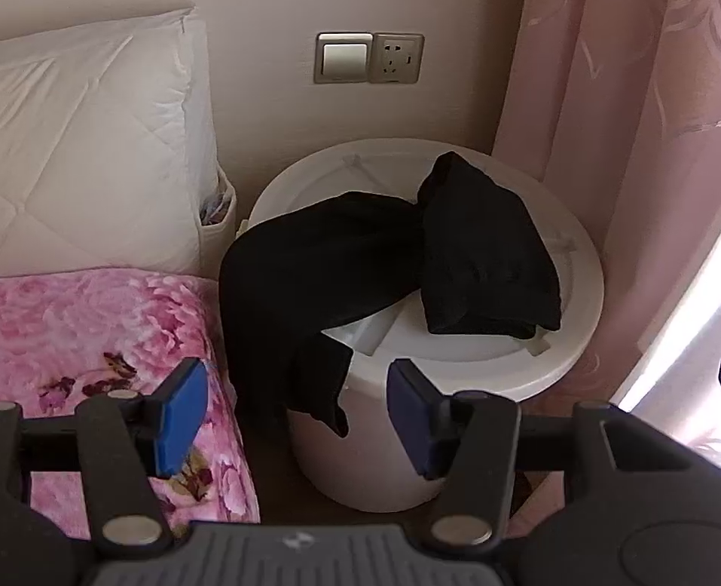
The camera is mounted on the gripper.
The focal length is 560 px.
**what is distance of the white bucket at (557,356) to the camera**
0.634 meters

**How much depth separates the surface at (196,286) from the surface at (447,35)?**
0.127 meters

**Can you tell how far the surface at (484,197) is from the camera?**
0.693 meters

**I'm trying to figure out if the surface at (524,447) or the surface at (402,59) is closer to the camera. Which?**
the surface at (524,447)

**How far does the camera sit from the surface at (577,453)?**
0.085 meters

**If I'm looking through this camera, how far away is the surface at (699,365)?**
0.491 meters

